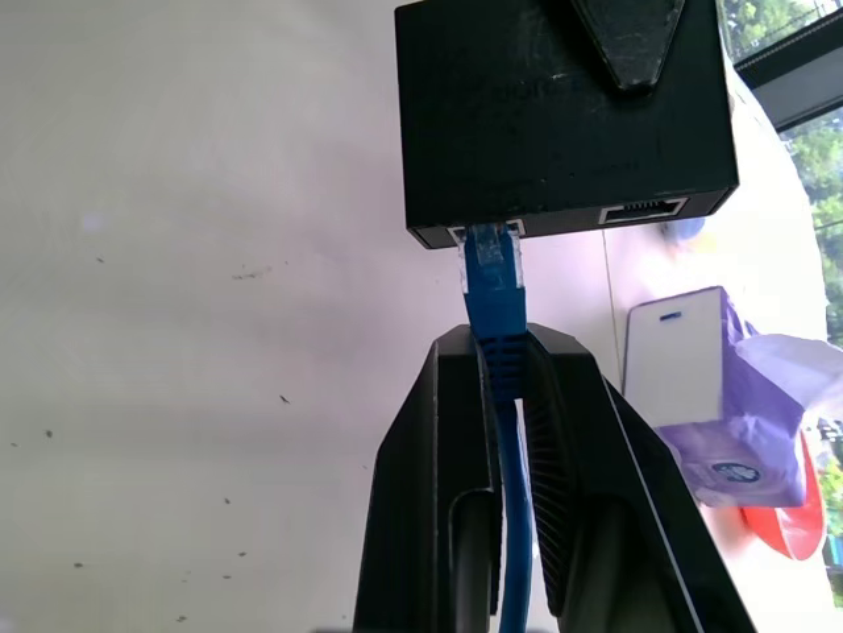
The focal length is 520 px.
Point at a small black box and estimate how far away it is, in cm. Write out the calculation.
Location: (522, 131)
Edges: (402, 125), (728, 108)
Size in the image = √((728 − 402)² + (125 − 108)²) = 326 px
Physical size ≈ 5.0 cm
Depth = focal length × physical size / size in the image = 520 × 5.0 / 326 = 8.0 cm
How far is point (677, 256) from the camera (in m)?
0.42
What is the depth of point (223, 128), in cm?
16.9
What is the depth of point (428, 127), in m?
0.09
